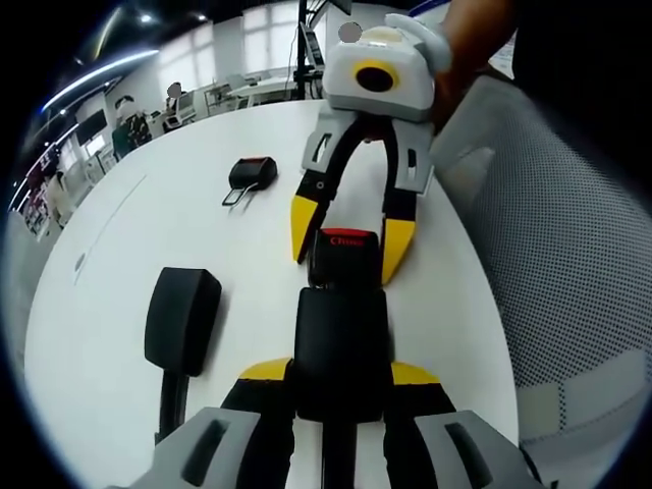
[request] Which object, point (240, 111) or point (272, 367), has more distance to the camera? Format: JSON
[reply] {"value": "point (240, 111)"}
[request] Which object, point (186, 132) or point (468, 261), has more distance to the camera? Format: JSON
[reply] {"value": "point (186, 132)"}
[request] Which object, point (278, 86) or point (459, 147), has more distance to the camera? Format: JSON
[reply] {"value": "point (278, 86)"}
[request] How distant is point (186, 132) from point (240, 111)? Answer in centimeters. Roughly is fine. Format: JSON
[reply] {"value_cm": 20}
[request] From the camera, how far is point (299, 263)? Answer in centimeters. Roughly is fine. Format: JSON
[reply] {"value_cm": 17}
